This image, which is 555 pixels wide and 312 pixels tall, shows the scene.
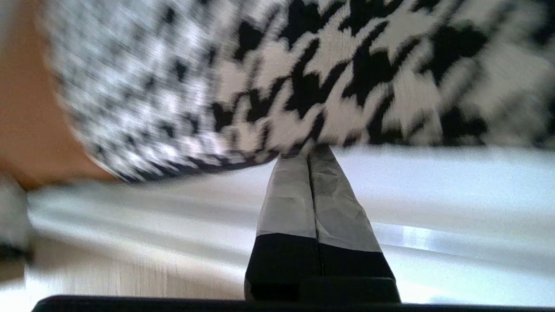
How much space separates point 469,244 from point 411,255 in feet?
0.13

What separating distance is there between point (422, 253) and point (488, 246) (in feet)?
0.14

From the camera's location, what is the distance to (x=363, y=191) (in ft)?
0.75

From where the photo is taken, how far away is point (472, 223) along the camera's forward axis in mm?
194

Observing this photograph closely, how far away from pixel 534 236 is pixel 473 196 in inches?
1.61

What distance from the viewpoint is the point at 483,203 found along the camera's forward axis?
192mm

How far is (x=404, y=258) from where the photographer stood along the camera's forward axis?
8.35 inches

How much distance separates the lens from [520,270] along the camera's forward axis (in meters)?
0.18

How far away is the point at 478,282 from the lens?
0.629 feet

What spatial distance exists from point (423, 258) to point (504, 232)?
0.179 feet

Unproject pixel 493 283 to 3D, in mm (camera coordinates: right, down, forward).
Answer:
(146, 87, 188)

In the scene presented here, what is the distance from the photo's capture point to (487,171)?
190 mm

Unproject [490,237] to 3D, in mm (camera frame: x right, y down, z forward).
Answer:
(145, 55, 189)

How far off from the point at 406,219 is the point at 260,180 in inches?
5.16

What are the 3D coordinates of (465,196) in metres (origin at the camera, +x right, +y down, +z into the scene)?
(0.133, 0.029, 0.196)

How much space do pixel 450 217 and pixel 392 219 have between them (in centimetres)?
4.0

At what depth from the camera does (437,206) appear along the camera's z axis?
20.4 centimetres

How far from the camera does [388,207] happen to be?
0.717 ft
